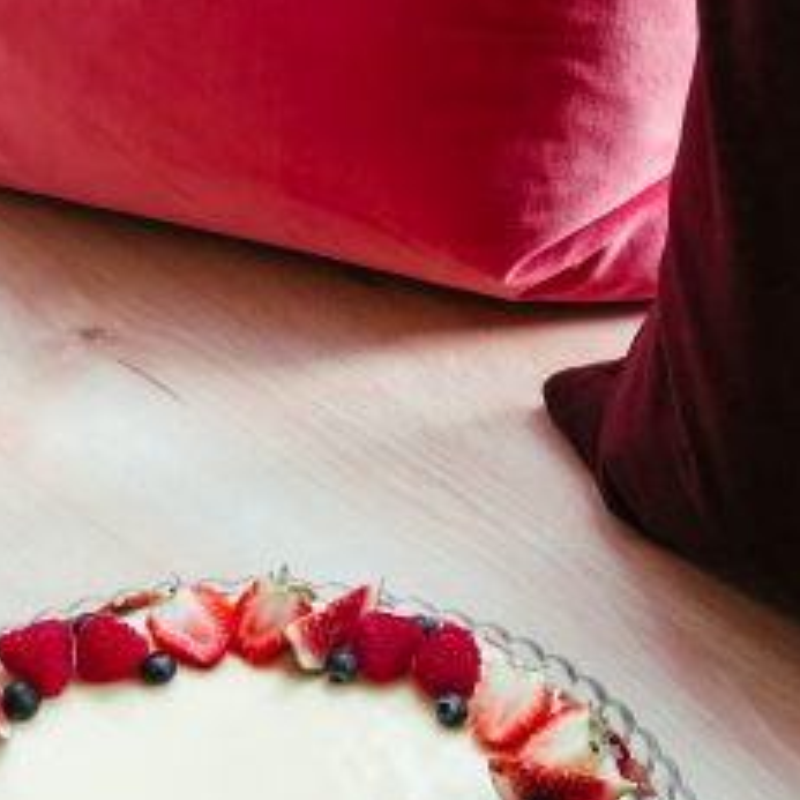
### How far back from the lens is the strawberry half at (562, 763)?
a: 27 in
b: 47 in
b

